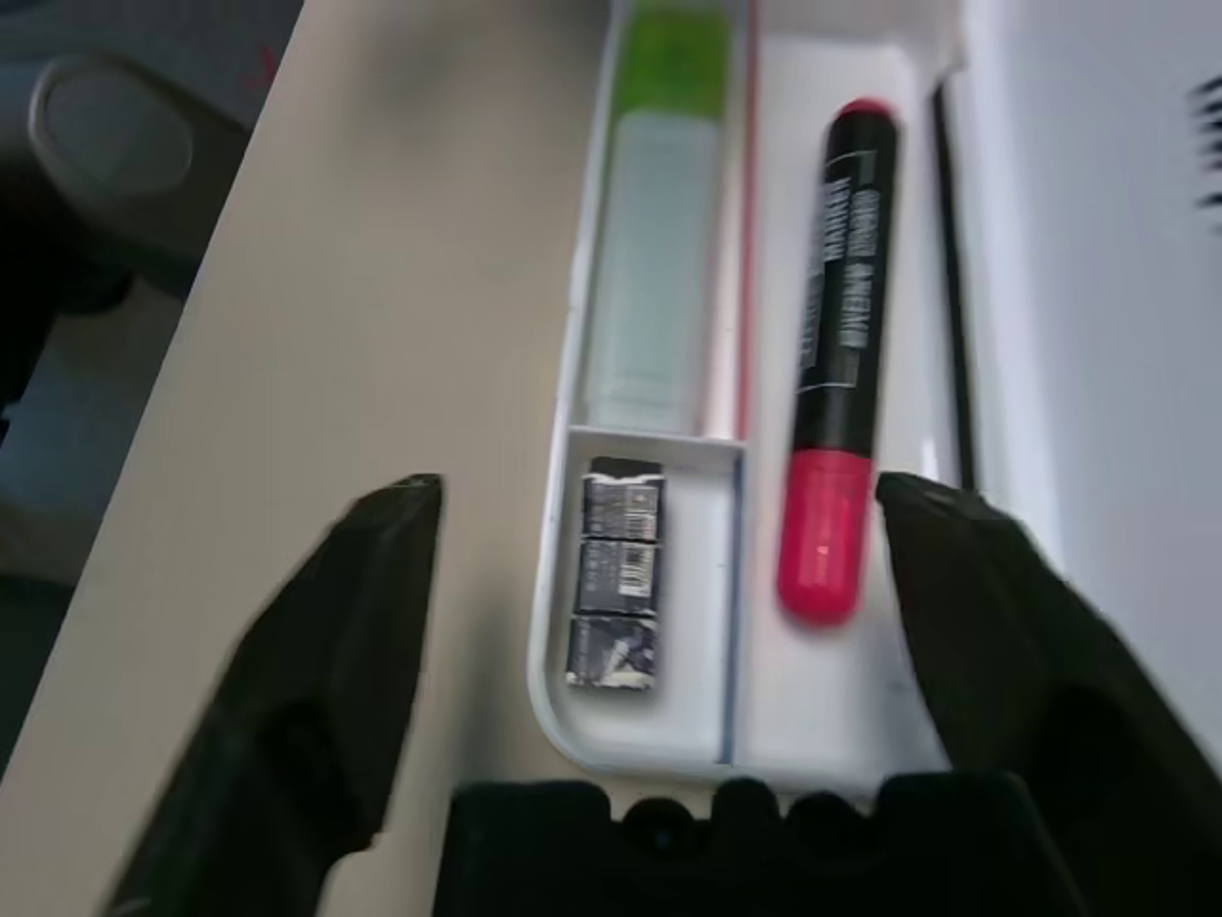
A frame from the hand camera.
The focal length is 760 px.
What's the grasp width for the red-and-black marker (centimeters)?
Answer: 1.6 cm
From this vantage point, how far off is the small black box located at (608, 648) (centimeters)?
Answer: 13.7 cm
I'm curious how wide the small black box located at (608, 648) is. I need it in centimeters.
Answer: 1.5 cm
